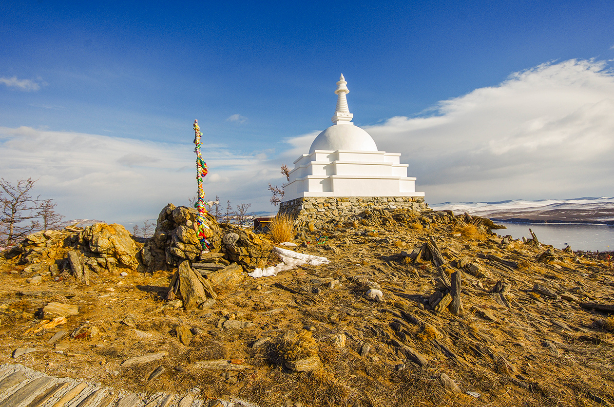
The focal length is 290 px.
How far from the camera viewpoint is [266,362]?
3660mm

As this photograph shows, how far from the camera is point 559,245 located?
18.4 m

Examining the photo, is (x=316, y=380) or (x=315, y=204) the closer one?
(x=316, y=380)

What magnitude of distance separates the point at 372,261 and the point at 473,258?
3218 millimetres

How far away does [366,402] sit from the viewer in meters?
3.08

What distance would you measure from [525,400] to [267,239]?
700cm

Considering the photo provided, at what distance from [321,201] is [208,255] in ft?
26.8

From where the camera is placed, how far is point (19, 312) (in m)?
4.77

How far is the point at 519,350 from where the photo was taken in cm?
423

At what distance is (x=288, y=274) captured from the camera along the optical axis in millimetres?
7176

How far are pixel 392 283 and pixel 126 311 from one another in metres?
5.34

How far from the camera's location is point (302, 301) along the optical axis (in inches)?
220

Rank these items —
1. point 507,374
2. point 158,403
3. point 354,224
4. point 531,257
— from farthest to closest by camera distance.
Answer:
point 354,224 > point 531,257 > point 507,374 > point 158,403

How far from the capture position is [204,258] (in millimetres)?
7070

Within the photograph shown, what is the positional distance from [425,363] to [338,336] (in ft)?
3.86

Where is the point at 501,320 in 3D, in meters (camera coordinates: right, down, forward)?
(3.45, 2.08, 5.09)

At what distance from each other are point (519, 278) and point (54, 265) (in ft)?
37.6

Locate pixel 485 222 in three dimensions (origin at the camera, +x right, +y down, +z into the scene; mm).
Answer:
(8808, 940, 14188)

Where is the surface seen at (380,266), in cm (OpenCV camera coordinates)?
(194, 167, 758)

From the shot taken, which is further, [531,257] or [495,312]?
[531,257]

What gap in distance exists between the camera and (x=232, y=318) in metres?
4.90

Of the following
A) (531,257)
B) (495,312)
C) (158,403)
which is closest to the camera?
(158,403)

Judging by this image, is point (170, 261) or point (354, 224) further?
point (354, 224)
